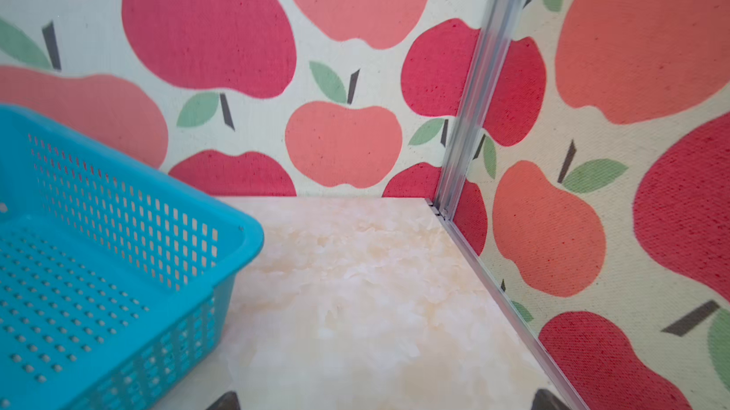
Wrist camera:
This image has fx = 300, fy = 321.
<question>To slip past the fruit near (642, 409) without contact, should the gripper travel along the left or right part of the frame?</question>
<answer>left</answer>
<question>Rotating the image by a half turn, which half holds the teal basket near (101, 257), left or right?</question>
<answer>right</answer>
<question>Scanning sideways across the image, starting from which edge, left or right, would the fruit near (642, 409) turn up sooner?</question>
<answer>right</answer>
